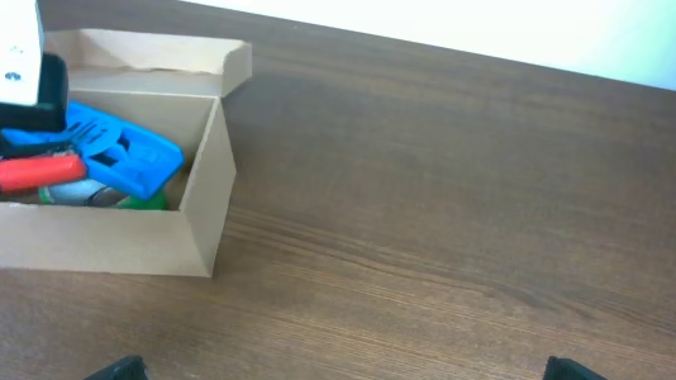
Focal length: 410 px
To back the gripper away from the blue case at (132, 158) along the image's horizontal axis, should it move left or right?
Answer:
Right
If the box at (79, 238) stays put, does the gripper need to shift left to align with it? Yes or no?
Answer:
Yes
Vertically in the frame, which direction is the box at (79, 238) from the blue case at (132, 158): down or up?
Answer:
Down
